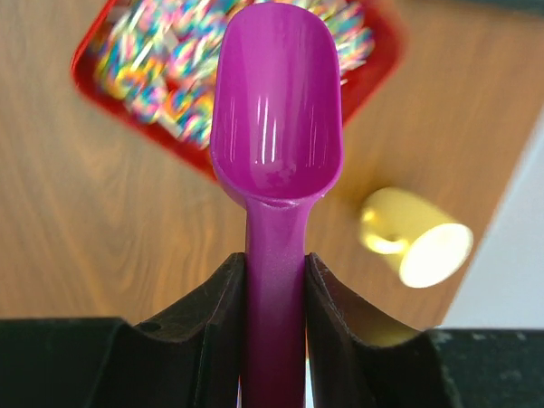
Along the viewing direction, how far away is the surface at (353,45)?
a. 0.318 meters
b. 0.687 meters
a
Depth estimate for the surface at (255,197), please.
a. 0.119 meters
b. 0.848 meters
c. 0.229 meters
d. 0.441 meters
a
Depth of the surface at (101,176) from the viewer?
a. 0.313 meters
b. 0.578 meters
a
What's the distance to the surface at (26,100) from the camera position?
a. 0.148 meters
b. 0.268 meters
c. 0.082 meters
b
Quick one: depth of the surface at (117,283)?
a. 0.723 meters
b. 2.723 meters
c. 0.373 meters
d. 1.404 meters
c
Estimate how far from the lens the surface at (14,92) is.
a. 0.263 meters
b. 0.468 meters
a
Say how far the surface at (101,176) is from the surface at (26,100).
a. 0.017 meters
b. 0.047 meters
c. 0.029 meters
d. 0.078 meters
d
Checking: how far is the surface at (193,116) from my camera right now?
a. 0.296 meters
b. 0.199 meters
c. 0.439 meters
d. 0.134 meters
a
